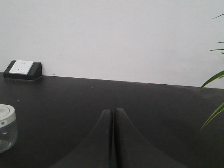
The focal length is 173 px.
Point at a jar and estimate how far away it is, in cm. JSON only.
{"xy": [6, 128], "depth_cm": 35.3}
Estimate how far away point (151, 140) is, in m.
0.437
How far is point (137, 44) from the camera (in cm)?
82.4
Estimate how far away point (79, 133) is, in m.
0.448
